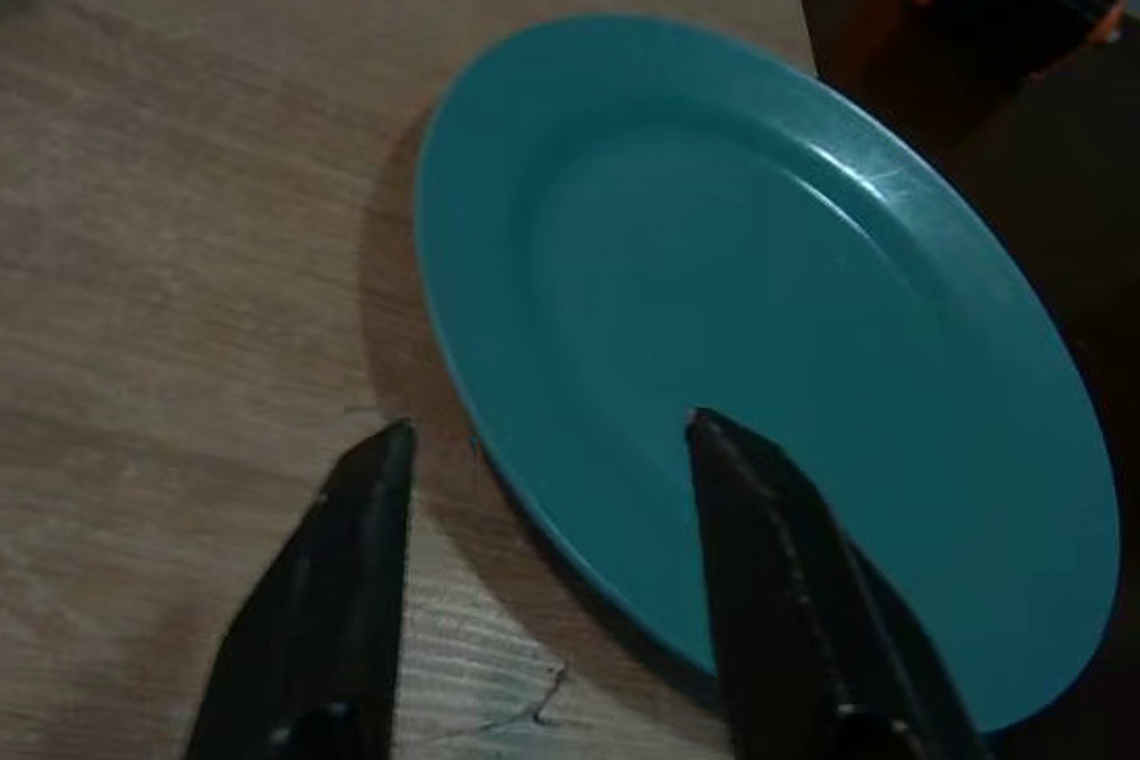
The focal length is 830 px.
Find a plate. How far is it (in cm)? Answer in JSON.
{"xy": [668, 224], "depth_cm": 23.5}
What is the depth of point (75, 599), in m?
0.132
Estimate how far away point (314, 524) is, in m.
0.085
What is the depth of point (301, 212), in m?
0.190
